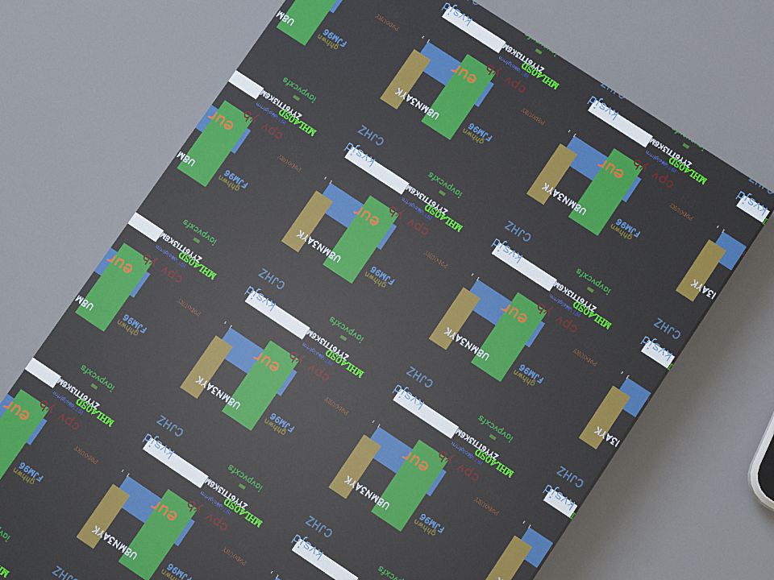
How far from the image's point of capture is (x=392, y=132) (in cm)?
64.6

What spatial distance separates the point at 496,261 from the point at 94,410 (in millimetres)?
133

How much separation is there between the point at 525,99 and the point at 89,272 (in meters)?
0.151

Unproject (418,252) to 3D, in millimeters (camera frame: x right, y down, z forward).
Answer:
(10, -12, 640)

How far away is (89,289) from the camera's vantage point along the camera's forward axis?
2.092 feet

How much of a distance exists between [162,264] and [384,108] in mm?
86

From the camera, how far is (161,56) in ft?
2.197

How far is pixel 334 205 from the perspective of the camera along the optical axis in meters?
0.642

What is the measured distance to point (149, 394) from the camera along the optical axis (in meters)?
0.632

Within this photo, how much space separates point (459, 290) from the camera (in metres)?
0.638

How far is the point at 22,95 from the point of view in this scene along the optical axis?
2.190 ft

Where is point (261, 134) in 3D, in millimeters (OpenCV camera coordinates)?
(-40, -49, 646)

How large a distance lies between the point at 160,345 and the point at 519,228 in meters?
0.118

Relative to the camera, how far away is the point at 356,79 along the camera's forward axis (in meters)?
0.649

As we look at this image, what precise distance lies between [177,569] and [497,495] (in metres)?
0.100

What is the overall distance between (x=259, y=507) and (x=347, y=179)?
10.7 centimetres

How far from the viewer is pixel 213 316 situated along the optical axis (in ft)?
2.087

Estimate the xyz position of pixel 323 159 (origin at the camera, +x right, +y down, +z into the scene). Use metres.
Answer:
(-0.020, -0.041, 0.645)
